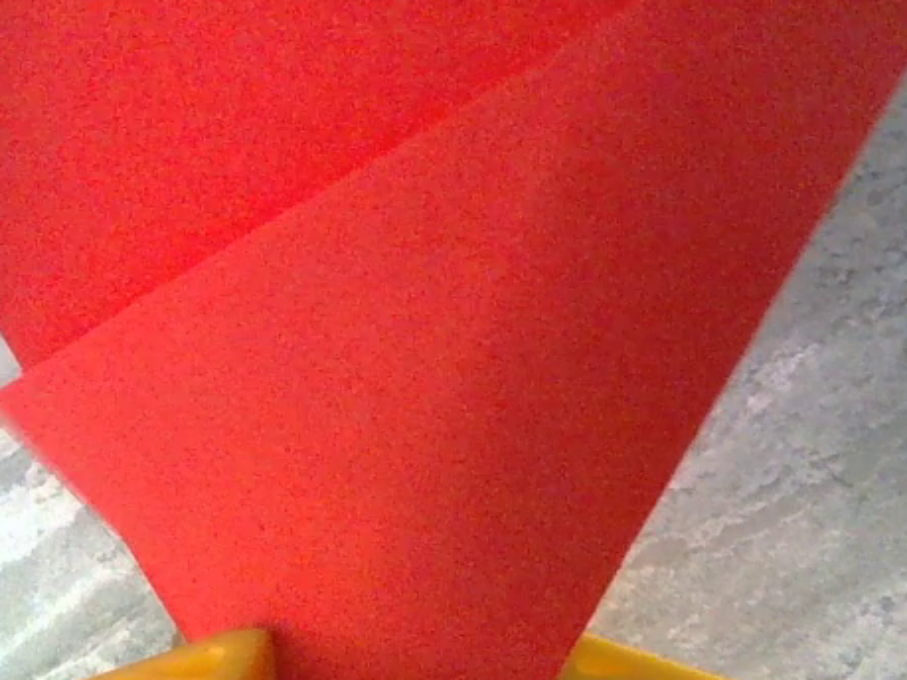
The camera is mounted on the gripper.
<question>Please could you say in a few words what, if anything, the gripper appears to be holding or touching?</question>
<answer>A red, sheet-like material</answer>
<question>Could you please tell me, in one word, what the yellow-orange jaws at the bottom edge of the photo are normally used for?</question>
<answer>Gripping</answer>
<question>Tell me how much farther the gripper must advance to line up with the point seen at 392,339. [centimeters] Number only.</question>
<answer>1.2</answer>
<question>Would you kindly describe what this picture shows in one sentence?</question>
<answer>A close-up view shows a flat red sheet-like material with overlapping layers above a mottled grey surface, with yellow-orange gripper tips at the bottom edge.</answer>
